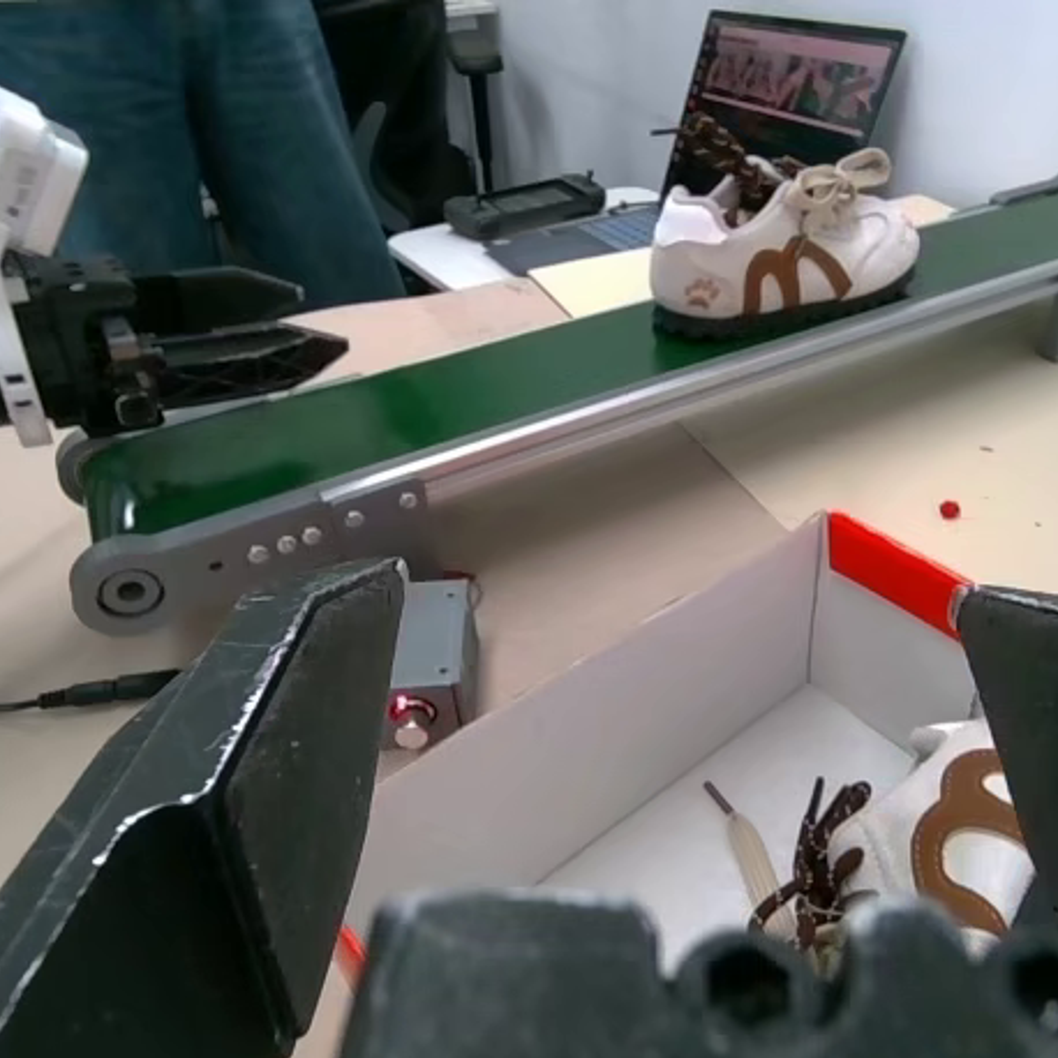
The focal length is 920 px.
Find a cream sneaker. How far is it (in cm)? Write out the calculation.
Location: (830, 252)
Edge pixels: (652, 274), (911, 223)
Size in the image = √((911 - 652)² + (274 - 223)²) = 264 px
Real size ≈ 14.3 cm
Depth = focal length · real size / size in the image = 920 · 14.3 / 264 = 49.8 cm
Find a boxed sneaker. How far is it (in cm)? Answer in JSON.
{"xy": [809, 668], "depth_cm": 35.5}
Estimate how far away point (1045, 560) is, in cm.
42.5
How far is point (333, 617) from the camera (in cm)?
8.0
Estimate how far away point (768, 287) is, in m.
0.462
